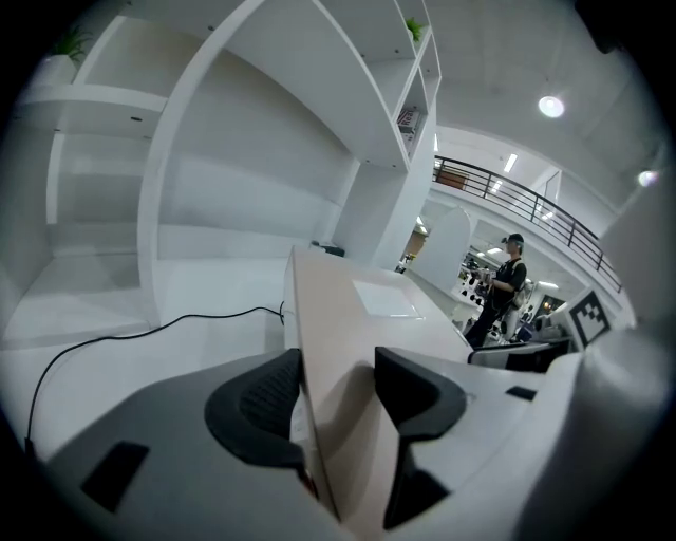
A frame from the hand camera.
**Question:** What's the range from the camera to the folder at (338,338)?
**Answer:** around 12.0 cm

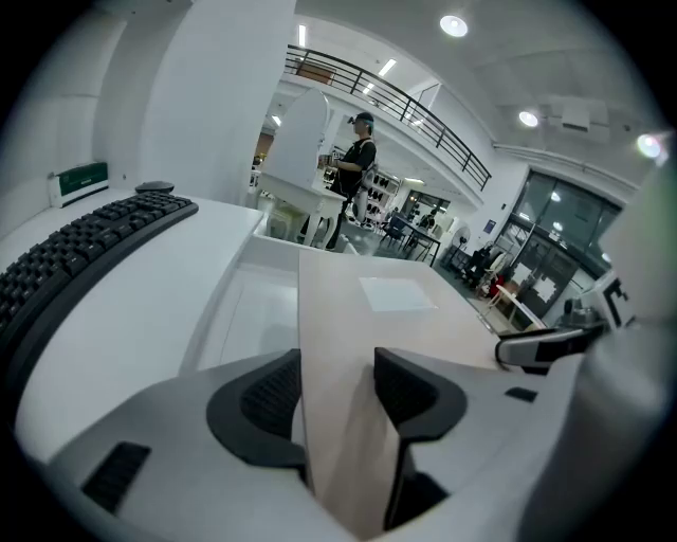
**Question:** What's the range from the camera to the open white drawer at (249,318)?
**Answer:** around 25.6 cm

